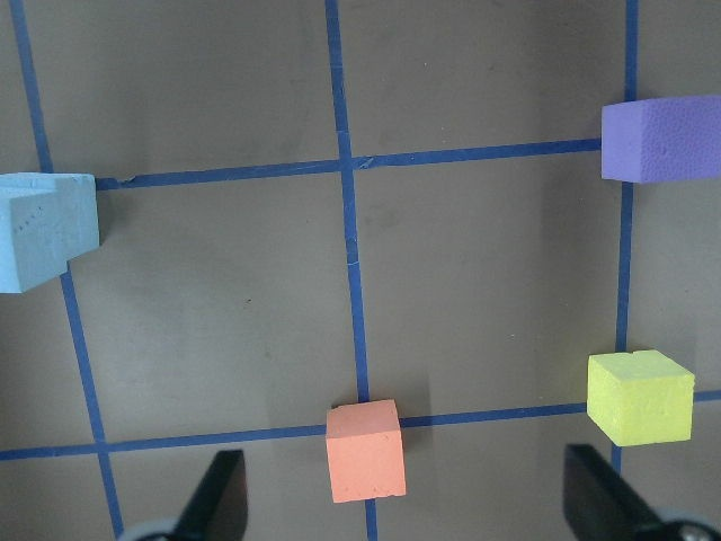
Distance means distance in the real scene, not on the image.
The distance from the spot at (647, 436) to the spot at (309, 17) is 433 millimeters.
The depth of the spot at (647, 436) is 425 millimeters.
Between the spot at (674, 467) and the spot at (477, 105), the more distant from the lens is the spot at (674, 467).
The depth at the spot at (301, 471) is 491 millimeters.
